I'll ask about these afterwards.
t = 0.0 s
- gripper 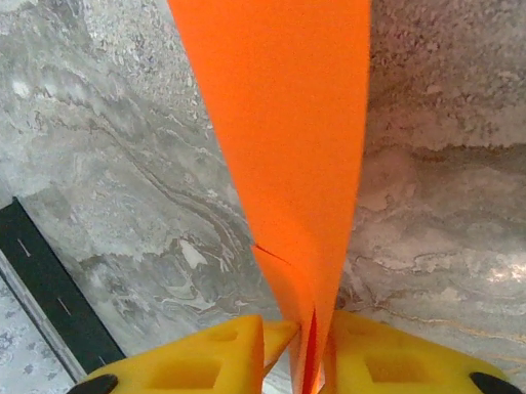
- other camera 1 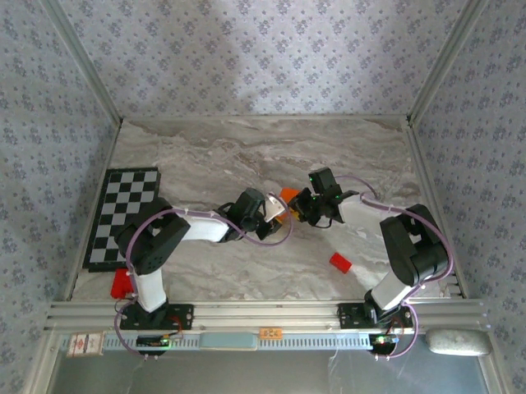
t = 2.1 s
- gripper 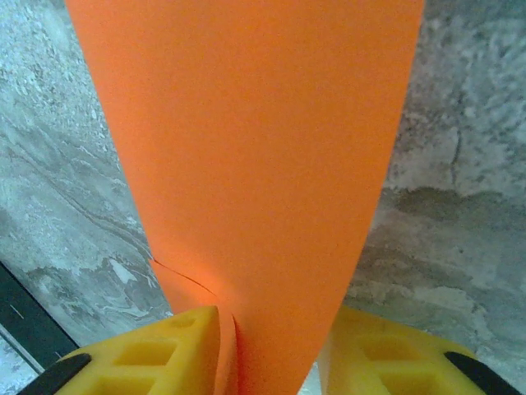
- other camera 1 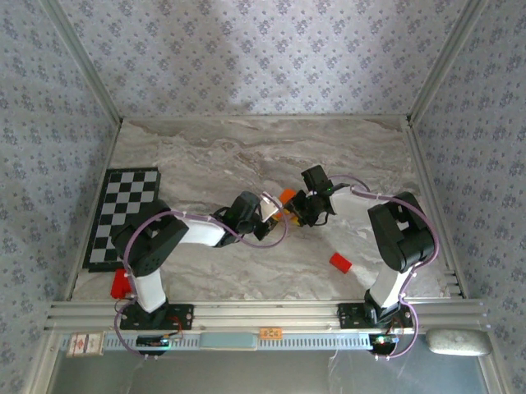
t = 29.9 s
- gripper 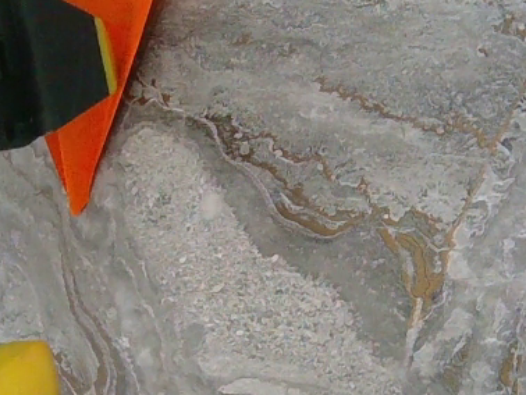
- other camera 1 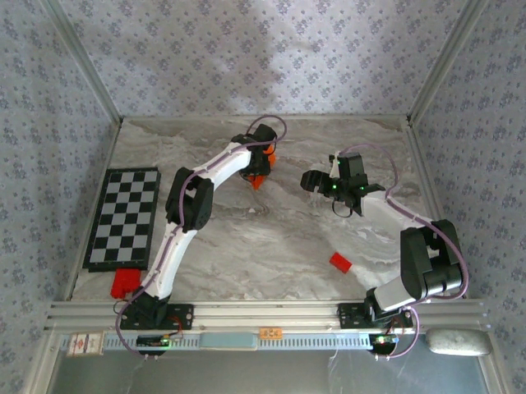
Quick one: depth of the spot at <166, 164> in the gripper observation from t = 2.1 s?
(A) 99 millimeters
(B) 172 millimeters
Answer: A
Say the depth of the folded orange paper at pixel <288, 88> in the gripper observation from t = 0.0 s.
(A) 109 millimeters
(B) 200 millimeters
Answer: A
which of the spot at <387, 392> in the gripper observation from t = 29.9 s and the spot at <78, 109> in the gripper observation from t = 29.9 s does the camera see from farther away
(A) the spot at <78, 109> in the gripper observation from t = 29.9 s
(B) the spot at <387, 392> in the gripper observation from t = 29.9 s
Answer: A
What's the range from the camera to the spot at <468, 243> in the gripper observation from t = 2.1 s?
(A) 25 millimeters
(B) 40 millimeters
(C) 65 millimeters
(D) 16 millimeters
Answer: C
